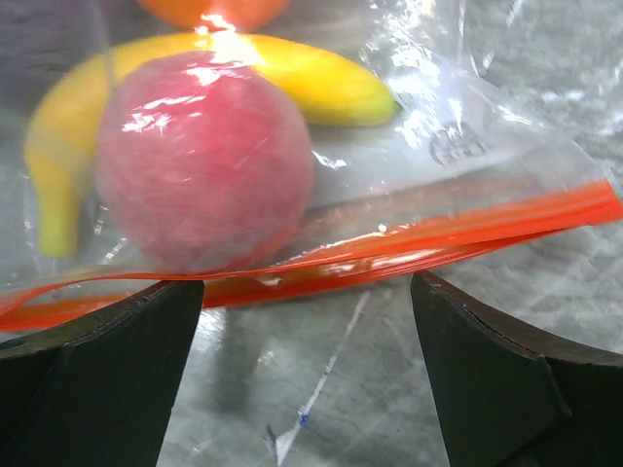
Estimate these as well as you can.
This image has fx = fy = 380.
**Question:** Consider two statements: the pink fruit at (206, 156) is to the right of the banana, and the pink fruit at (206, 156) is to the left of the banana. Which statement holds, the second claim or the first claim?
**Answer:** the second claim

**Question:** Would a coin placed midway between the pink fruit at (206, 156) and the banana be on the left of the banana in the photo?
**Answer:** yes

